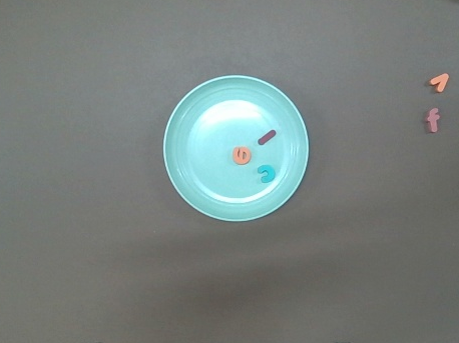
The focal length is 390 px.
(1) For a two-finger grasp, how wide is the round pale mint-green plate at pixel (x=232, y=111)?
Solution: about 19.7 centimeters
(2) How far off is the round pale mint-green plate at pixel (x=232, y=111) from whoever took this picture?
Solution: about 53.7 centimeters
